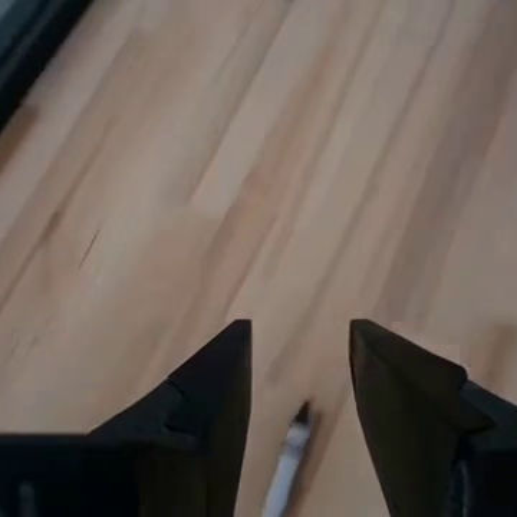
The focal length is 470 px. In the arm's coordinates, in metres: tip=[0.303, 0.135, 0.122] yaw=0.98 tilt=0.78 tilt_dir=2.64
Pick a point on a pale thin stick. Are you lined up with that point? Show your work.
Pale thin stick: at (289, 458)
Where the gripper would land if it went straight down: (311, 408)
Offset right in the image ≈ -0.011 m
Offset up in the image ≈ -0.022 m
Image right, in the arm's axes = (cos(yaw), sin(yaw)) = (cos(0.98), sin(0.98)) = (0.557, 0.830)
Image up, in the arm's axes = (-sin(yaw), cos(yaw)) = (-0.830, 0.557)
Move = offset right · image right + offset up · image up = -0.011 · (0.557, 0.830) + (-0.022) · (-0.830, 0.557) = (0.012, -0.021) m
Target = tip + move = (0.303, 0.135) + (0.012, -0.021) = (0.315, 0.114) m
Length of the move = √(0.012² + (-0.021)²) = 0.024 m
Lined up (within 0.02 m)? 0.024 ≥ 0.02, so no
